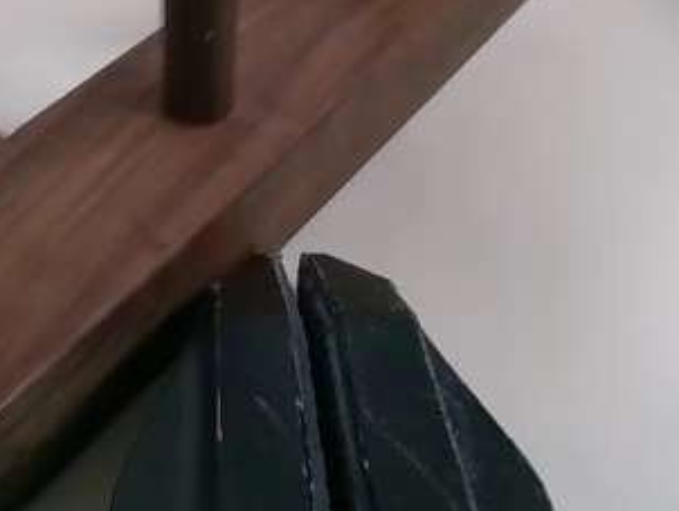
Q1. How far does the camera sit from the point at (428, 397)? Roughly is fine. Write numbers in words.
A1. Seventy-one millimetres

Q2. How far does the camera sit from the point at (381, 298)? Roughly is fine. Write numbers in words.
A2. Eighty-one millimetres

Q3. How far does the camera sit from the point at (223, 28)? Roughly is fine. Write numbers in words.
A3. Ninety millimetres

